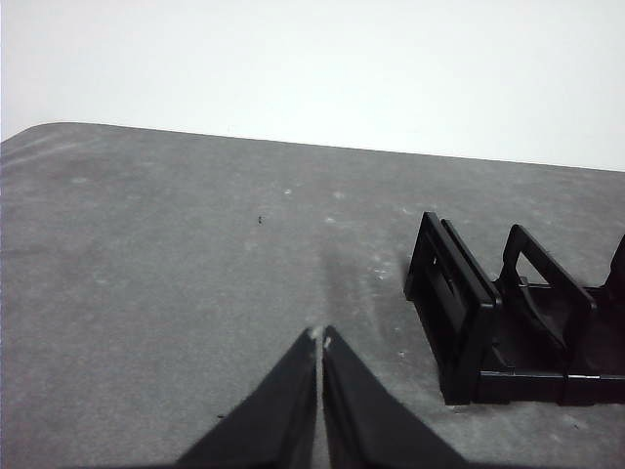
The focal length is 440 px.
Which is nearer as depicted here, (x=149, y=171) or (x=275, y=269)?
(x=275, y=269)

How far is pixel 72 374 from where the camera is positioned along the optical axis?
0.272m

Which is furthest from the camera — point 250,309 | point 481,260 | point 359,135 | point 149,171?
point 359,135

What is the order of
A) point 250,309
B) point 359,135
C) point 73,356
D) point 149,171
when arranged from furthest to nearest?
point 359,135, point 149,171, point 250,309, point 73,356

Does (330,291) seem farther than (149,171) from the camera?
No

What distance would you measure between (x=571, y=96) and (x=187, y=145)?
60.3 centimetres

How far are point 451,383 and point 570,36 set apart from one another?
2.028 ft

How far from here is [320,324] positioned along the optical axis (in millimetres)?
336

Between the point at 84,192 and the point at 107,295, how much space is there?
0.199 meters

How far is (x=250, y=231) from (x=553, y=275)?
0.907 feet

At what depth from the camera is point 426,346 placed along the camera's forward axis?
328mm

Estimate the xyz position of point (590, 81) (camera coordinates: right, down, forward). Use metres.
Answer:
(0.423, -0.240, 0.695)

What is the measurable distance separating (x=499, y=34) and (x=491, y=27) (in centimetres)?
1.6

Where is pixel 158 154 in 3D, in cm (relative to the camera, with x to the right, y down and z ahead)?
(-22.2, -11.1, 61.4)

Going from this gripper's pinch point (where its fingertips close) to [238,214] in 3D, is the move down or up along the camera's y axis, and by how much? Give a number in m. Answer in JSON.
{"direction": "up", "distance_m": 0.052}

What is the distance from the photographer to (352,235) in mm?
467

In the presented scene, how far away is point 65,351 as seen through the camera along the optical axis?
28.8 centimetres

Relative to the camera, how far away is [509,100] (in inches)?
27.80

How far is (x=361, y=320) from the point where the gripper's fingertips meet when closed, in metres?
0.228

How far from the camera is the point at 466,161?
28.66 inches

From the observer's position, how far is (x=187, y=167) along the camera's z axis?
1.922 feet

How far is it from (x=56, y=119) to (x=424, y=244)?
0.636 meters

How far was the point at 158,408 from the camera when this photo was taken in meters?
0.257

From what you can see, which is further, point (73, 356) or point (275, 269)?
point (275, 269)

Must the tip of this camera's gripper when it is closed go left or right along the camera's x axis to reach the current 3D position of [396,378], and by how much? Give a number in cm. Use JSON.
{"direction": "right", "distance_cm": 5.1}

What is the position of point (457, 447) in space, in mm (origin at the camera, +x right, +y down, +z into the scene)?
(79, 122, 255)

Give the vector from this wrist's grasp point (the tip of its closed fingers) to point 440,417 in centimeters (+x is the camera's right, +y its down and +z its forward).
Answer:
(7.3, 8.2, 15.0)
